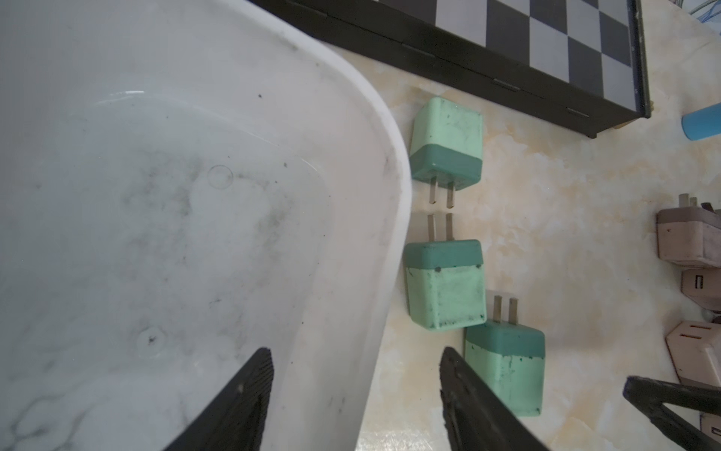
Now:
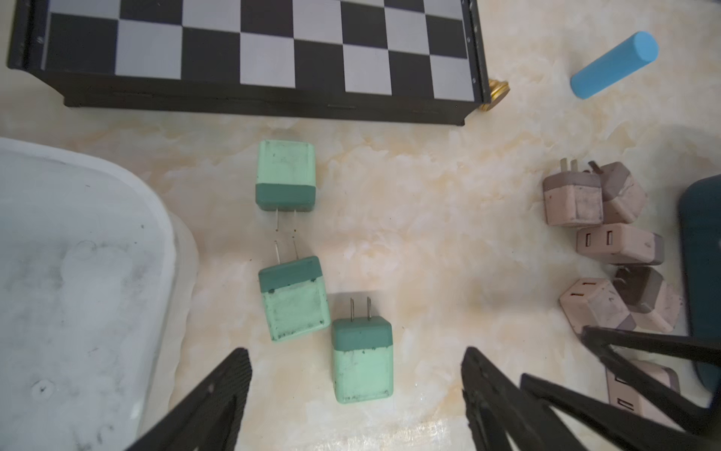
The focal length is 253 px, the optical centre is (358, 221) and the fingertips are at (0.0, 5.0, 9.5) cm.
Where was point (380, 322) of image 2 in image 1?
[531, 329]
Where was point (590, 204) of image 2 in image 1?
[714, 245]
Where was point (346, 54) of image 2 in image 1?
[531, 28]
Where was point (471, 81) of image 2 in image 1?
[633, 91]
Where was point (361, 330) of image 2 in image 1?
[519, 334]
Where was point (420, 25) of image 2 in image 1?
[594, 20]
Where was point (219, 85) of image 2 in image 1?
[409, 23]
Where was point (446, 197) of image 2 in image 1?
[575, 208]
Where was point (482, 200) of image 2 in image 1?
[605, 219]
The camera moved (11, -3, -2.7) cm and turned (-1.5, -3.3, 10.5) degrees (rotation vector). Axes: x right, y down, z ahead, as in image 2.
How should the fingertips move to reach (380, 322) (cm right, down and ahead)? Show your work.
Same point in image 1: (531, 329)
Lens distortion: small
Without the rotation = (531, 329) rotated by (1.5, 3.3, -10.5) degrees = (569, 290)
Disparity in x = 569 − 380 = 189 px
Pixels from centre = 569 − 358 = 211 px
Depth = (focal length × move right − pixels from centre × move ahead) ÷ disparity = (253 × 11 − 211 × (-2.7)) ÷ 189 = (2783 − (-569.7)) ÷ 189 = 3352.7 ÷ 189 = 17.7 cm
Right of the camera ≈ 1.6 cm
Down from the camera ≈ 6.6 cm
From the fingertips = (right, down, depth) − fingertips = (1.6, 6.6, 17.7) − (0.0, 5.0, 9.5) = (1.6, 1.6, 8.2) cm
Is that point where the fingertips would close? no
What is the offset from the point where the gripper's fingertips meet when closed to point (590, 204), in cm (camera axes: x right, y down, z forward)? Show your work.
Same point in image 1: (714, 245)
Lens distortion: small
Without the rotation = (714, 245) rotated by (1.5, 3.3, -10.5) degrees = (759, 168)
Disparity in x = 759 − 590 = 169 px
Pixels from centre = 759 − 358 = 401 px
Depth = (focal length × move right − pixels from centre × move ahead) ÷ disparity = (253 × 11 − 401 × (-2.7)) ÷ 169 = (2783 − (-1082.7)) ÷ 169 = 3865.7 ÷ 169 = 22.9 cm
Right of the camera ≈ 21.1 cm
Down from the camera ≈ -1.4 cm
From the fingertips = (right, down, depth) − fingertips = (21.1, -1.4, 22.9) − (0.0, 5.0, 9.5) = (21.1, -6.4, 13.4) cm
Is that point where the fingertips would close? no
